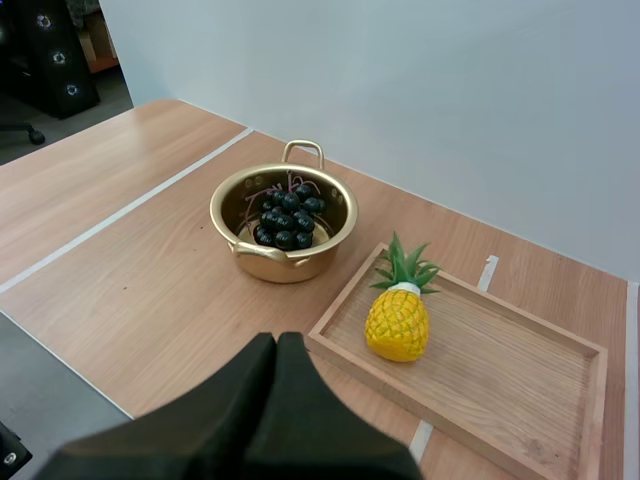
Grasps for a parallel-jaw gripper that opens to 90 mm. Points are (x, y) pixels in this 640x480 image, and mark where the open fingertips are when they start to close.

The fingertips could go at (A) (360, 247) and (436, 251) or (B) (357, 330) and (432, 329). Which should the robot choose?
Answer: B

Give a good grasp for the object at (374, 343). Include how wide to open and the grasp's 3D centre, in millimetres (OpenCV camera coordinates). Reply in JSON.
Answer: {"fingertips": [[358, 284], [433, 307]], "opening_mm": 81, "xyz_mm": [74, 55, 404]}

